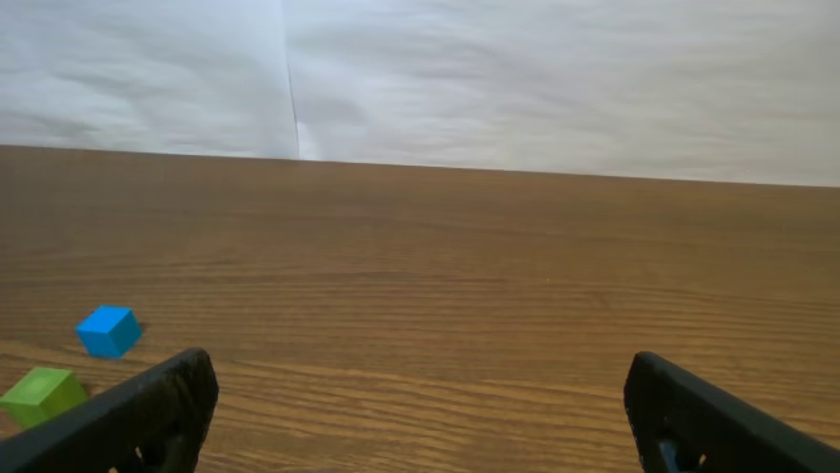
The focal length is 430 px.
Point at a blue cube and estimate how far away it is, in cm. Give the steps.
Position in the image: (108, 330)
Edges: (93, 311), (125, 351)
Size in the image = sqrt((125 - 93)^2 + (351 - 311)^2) = 51 px
Physical size: about 3.9 cm
Distance = focal length * physical size / size in the image = 430 * 3.9 / 51 = 32.9 cm
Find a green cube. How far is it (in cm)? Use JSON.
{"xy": [42, 393], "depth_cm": 26.1}
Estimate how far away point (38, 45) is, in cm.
59.7
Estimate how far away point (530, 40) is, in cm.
53.0
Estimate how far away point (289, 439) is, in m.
0.270
